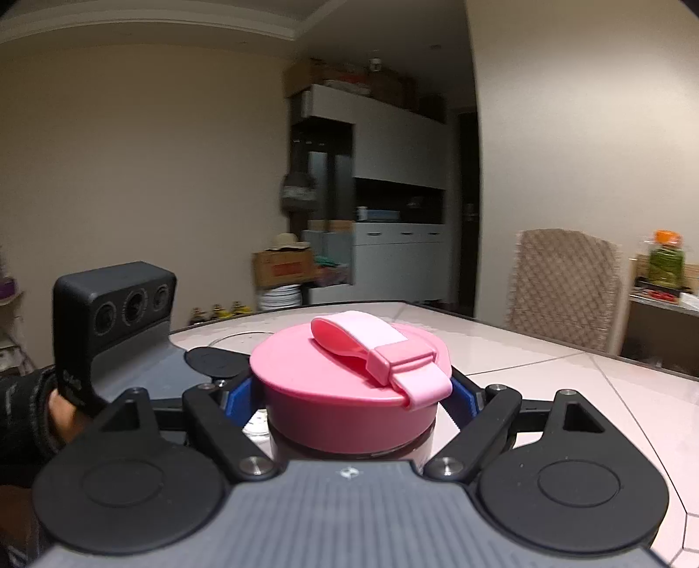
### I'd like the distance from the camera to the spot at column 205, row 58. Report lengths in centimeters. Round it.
179 cm

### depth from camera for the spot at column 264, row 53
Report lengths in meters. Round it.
2.01 m

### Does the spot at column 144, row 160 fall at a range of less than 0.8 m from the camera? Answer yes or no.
no

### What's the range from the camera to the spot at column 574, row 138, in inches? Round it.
38 in

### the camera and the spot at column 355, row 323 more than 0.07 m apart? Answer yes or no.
yes

